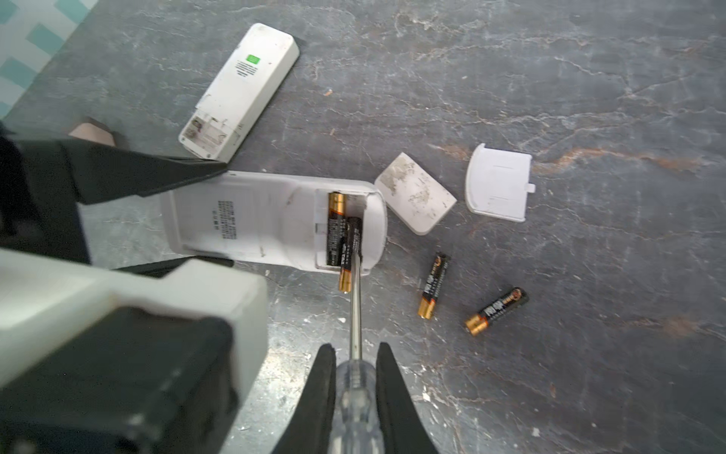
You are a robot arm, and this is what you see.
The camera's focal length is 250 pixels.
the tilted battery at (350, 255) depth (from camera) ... 0.154 metres
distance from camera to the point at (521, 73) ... 0.209 metres
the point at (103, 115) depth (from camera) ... 0.291 metres
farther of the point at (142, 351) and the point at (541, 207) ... the point at (541, 207)
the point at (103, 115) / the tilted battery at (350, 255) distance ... 0.343 metres
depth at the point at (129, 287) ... 0.063 metres
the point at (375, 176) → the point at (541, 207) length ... 0.123 metres
